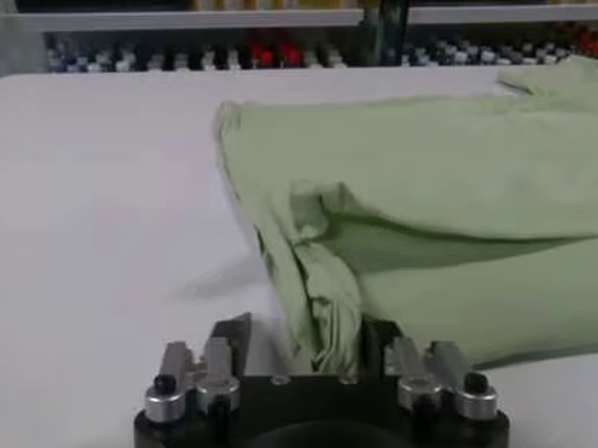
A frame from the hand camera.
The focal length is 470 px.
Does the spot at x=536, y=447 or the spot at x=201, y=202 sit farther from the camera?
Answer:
spot at x=201, y=202
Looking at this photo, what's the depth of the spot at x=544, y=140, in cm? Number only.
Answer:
44.8
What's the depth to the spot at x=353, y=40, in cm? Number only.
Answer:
133.8
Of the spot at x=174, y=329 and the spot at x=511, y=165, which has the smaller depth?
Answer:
spot at x=174, y=329
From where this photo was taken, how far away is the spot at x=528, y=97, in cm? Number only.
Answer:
52.8
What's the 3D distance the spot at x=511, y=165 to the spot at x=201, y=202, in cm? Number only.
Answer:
26.4
